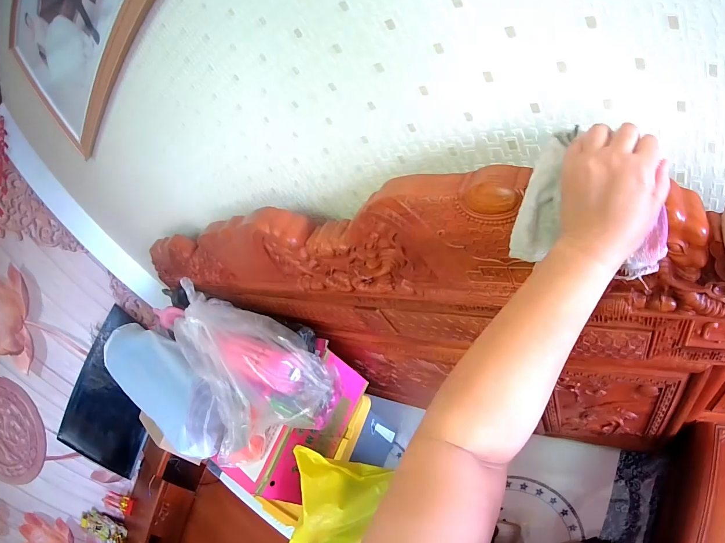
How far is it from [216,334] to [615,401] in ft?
2.796

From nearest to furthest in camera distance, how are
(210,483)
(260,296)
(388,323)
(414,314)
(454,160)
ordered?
(454,160)
(414,314)
(388,323)
(260,296)
(210,483)

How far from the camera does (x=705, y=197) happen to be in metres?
0.247

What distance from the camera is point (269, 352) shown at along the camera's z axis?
712 mm

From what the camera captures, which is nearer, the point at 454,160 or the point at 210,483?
the point at 454,160

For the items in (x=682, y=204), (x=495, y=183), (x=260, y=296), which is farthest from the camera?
(x=260, y=296)

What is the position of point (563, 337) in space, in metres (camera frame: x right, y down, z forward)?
(0.141, 0.045, 0.220)

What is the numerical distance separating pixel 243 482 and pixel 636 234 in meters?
0.853

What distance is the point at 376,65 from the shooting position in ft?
1.188

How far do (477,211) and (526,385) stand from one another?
17.8 cm

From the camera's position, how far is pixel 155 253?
3.686ft

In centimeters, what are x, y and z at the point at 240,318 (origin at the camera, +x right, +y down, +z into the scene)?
(-28.6, 10.0, 78.8)

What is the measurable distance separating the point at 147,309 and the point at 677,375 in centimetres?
270.5

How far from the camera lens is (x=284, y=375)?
0.684m

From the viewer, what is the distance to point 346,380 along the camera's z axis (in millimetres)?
846

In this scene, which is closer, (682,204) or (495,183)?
(682,204)

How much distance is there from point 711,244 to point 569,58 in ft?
0.720

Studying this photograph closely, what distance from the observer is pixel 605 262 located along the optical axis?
203 millimetres

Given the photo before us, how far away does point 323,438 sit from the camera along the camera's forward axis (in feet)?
2.617

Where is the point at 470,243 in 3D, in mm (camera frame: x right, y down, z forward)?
(113, -31, 363)

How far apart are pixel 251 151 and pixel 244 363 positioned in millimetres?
443

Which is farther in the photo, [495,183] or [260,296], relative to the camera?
[260,296]

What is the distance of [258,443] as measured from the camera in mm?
701
